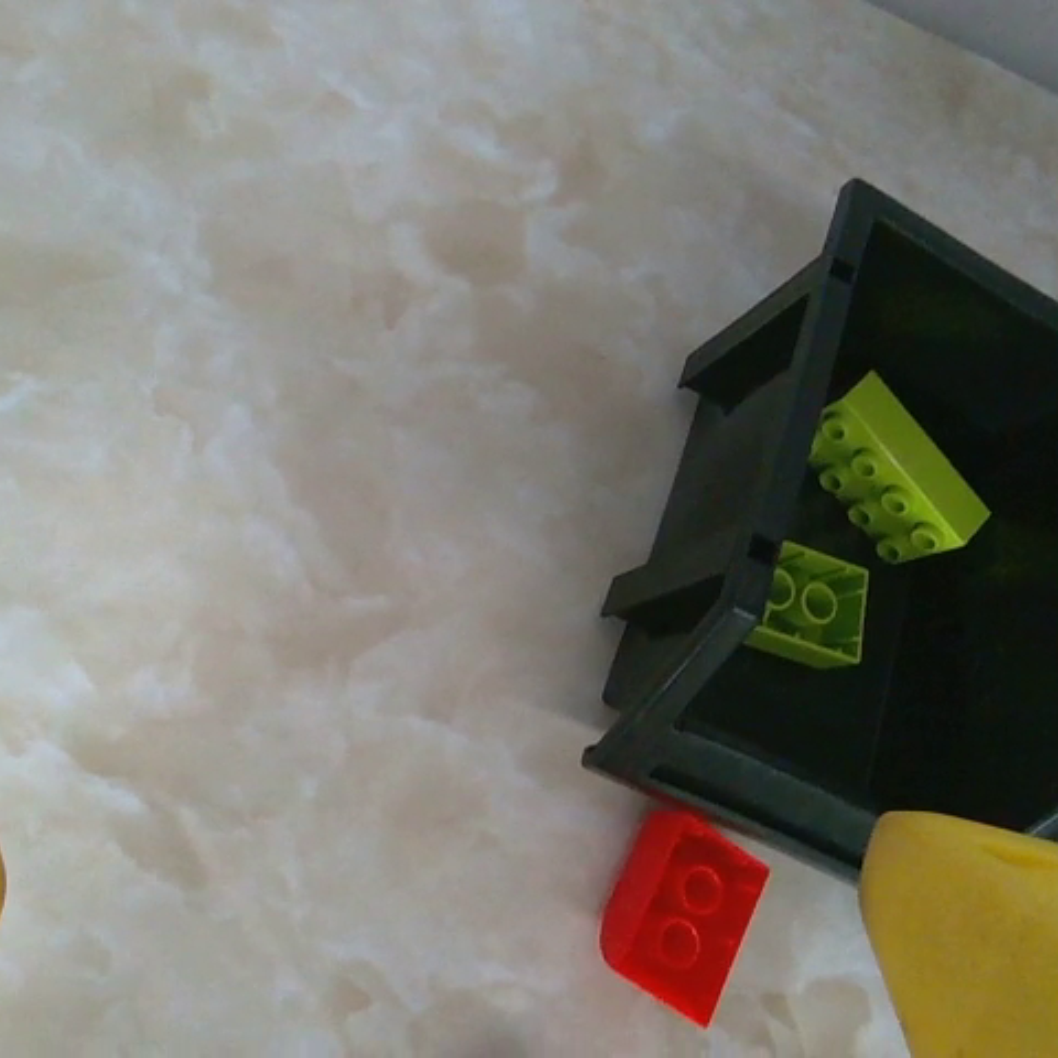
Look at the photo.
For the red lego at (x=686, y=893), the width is 37 mm.
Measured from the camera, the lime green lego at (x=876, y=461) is 288 mm away.
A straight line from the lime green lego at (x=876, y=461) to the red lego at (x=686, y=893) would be 154 mm long.
